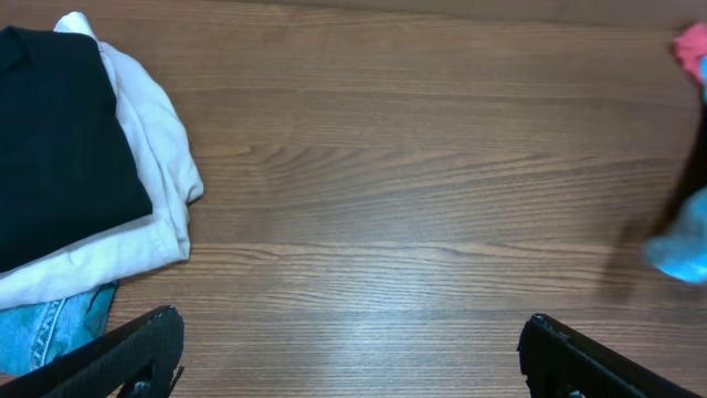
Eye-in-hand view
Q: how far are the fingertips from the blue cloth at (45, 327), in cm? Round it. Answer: 33
